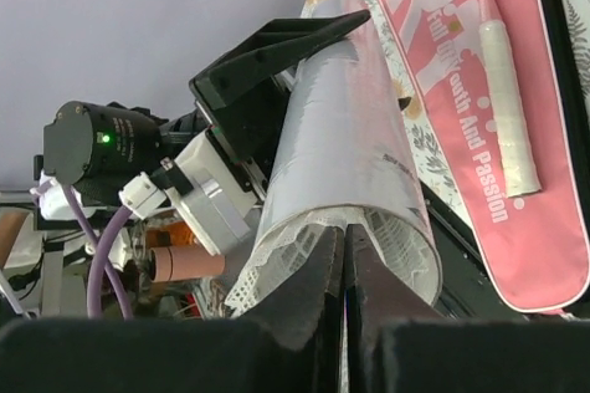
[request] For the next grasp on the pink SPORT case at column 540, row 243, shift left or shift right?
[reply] right
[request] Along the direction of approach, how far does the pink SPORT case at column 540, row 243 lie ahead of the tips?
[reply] 14.4 centimeters
